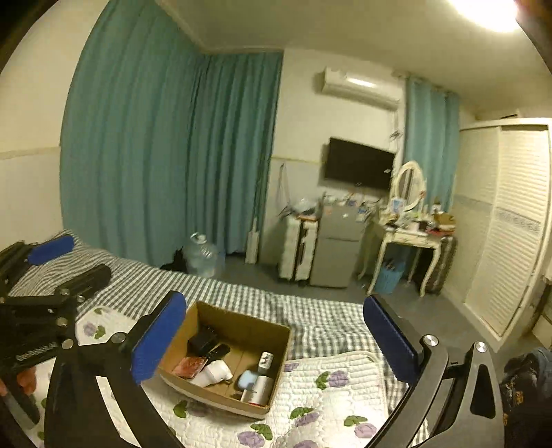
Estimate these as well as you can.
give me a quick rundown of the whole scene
A gripper camera looks across a bed with floral and checked bedding, with an open cardboard box of small items on it. Behind it are tall teal curtains, a wall-mounted TV under an air conditioner, a small grey fridge, a white suitcase and a white vanity table with an oval mirror. A white louvred wardrobe is on the right.

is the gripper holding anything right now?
No, the jaws are open and empty

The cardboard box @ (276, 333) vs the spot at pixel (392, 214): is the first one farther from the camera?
nope

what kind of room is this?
A bedroom

